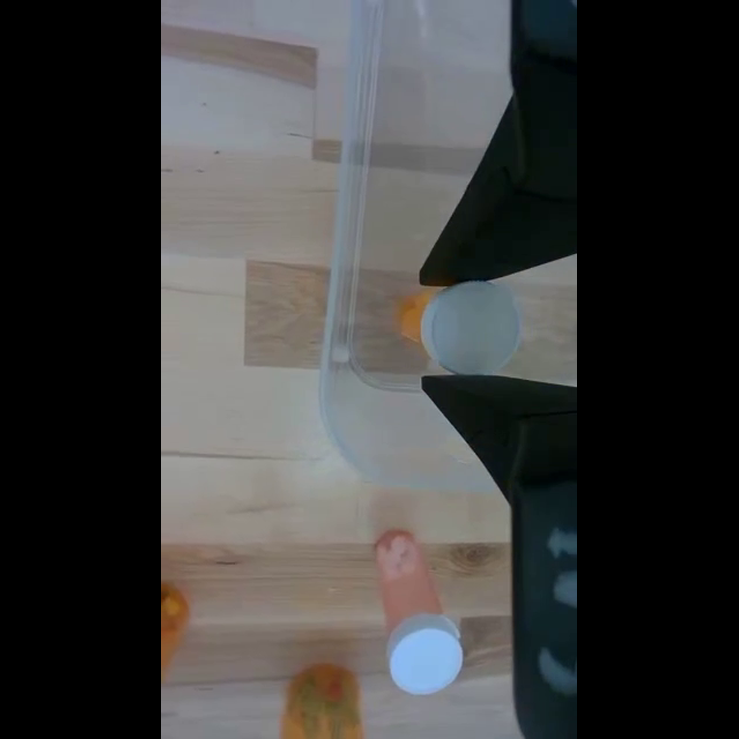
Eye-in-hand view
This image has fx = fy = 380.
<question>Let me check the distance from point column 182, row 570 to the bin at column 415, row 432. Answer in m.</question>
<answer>0.131</answer>
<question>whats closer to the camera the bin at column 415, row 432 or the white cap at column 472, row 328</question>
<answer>white cap</answer>
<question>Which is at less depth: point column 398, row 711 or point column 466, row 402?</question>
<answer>point column 466, row 402</answer>
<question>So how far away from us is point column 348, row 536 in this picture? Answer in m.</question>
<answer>0.186</answer>
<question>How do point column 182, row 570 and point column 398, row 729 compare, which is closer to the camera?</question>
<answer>point column 182, row 570</answer>
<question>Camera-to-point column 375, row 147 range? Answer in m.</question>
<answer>0.160</answer>
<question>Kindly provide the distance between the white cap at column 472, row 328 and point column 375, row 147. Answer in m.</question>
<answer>0.110</answer>
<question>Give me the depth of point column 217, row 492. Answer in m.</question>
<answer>0.172</answer>
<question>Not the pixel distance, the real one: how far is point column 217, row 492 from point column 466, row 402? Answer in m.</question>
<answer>0.142</answer>
